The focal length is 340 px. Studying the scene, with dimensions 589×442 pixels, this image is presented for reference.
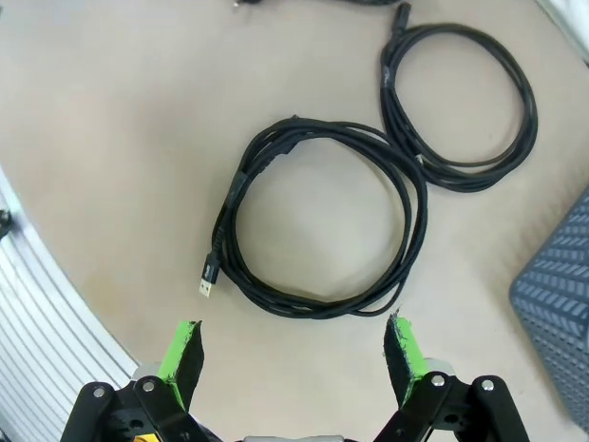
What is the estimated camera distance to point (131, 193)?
0.930 ft

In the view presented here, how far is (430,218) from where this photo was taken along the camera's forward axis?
0.927 feet

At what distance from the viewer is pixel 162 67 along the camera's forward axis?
28.1 centimetres

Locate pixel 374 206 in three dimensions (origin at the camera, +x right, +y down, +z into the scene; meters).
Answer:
(0.067, -0.012, 0.283)

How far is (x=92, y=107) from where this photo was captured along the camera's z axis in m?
0.281

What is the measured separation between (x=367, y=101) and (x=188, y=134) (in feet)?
0.514

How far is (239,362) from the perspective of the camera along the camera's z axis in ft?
0.943

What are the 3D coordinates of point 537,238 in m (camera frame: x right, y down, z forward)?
(0.242, 0.015, 0.283)

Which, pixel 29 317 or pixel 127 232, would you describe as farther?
pixel 29 317

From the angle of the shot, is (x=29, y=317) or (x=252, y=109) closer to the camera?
(x=252, y=109)

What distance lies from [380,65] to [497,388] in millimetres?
273

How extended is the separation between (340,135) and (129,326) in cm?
25.3

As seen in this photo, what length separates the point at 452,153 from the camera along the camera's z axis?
281mm

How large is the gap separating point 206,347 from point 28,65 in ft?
1.212

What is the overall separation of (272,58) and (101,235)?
22.3 cm

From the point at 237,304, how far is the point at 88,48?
0.981 ft

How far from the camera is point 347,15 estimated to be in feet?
0.916

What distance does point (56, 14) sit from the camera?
27.7 cm

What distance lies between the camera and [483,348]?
28.6 centimetres

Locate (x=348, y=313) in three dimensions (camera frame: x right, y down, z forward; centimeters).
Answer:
(4.4, 7.6, 27.5)
